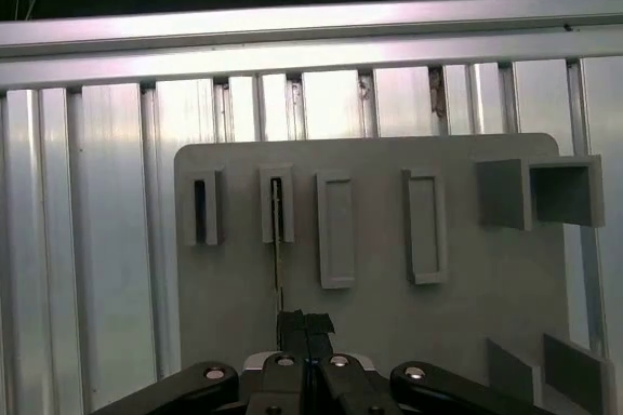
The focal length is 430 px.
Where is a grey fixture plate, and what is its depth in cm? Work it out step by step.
Pixel: (385, 333)
Endpoints: (179, 268), (563, 256)
Span in the image = sqrt((563 - 179)^2 + (268 - 256)^2) = 384 px
True span: about 20.6 cm
Distance from the camera = focal length * true span / span in the image = 430 * 20.6 / 384 = 23.1 cm
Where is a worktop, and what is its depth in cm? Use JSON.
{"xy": [62, 257], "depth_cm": 22.7}
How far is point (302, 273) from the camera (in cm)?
22.3
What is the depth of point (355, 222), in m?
0.224
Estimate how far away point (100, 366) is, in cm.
22.6
